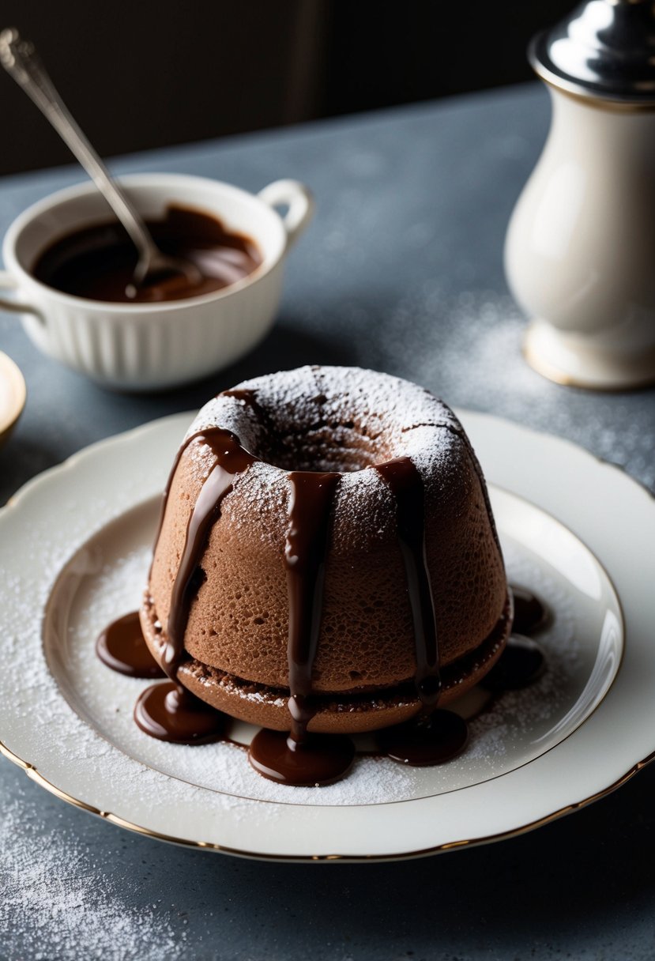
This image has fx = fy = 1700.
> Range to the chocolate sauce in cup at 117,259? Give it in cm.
63.6 cm
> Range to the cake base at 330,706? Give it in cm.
45.3 cm
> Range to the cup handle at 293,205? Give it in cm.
65.8 cm
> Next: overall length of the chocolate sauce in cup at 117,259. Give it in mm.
84 mm
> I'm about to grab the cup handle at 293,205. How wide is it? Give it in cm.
2.1 cm
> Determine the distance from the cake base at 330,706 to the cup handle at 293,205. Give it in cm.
26.5 cm
